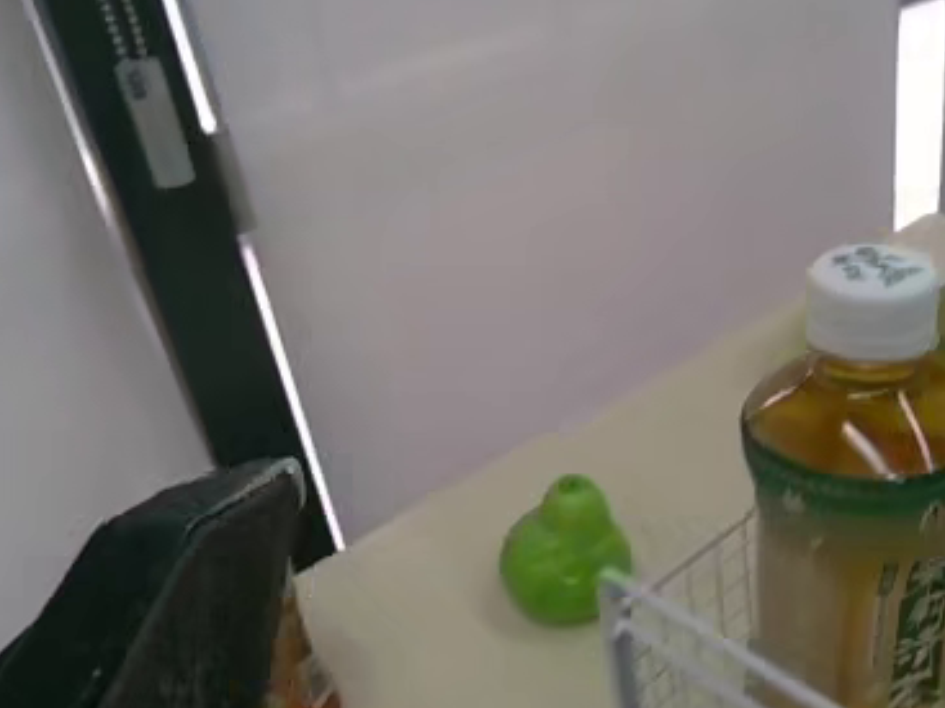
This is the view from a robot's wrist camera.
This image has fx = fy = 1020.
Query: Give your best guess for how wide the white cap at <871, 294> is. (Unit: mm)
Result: ~28 millimeters
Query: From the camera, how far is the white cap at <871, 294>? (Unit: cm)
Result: ~22.2 centimeters
